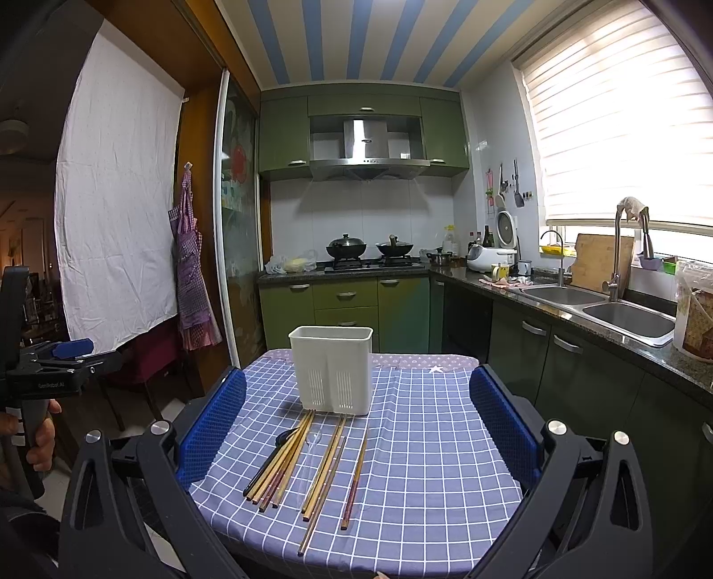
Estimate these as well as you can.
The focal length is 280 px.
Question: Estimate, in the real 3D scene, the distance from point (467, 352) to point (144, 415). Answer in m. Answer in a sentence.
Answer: I'd say 2.18 meters.

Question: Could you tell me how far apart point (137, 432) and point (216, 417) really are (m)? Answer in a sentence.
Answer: It's about 1.93 meters.

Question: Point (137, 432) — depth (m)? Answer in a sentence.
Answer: It's roughly 1.18 meters from the lens.

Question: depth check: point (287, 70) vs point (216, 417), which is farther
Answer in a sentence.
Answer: That's point (287, 70).

